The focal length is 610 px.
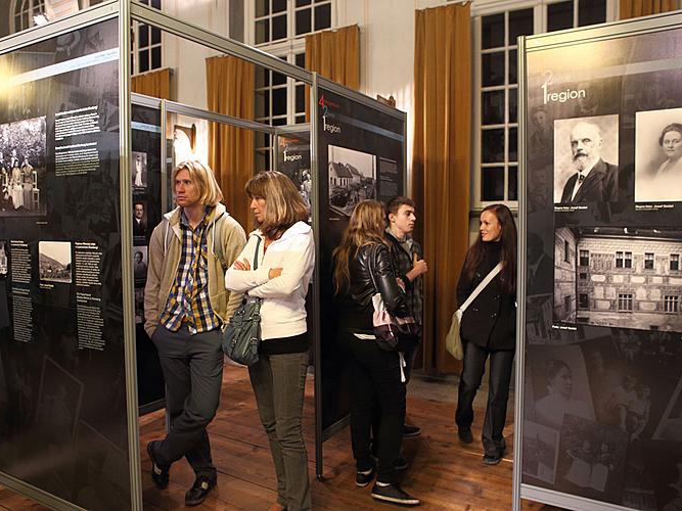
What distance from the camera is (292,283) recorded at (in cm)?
266

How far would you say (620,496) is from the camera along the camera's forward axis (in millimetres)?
2589

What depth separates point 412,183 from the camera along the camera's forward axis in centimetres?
588

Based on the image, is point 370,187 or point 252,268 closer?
point 252,268

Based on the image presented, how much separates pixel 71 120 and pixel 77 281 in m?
0.71

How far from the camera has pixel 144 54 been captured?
8.39 metres

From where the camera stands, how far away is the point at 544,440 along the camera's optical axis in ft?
8.98

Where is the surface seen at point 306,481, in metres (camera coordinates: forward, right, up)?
(2.87, -0.16, -1.07)

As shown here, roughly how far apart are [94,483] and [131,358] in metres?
0.67

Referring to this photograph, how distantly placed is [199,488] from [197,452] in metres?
0.19

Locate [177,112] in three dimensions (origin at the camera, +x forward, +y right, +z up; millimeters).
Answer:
(4704, -1268, 1106)

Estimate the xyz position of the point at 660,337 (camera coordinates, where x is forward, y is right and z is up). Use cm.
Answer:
(247, 129, -33)

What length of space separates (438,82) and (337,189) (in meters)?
2.52

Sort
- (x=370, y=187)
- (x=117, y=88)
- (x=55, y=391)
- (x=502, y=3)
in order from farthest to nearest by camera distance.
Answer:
(x=502, y=3) > (x=370, y=187) > (x=55, y=391) > (x=117, y=88)

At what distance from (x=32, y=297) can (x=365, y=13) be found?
15.1 feet

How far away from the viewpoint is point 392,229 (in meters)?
3.76

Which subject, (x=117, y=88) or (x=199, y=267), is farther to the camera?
(x=199, y=267)

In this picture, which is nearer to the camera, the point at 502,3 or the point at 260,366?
the point at 260,366

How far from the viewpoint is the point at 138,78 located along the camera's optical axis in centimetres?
822

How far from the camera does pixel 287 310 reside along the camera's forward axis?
8.99ft

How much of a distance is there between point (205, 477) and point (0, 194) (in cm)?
184

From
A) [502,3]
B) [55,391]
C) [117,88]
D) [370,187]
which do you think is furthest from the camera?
[502,3]

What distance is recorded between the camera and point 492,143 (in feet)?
19.1
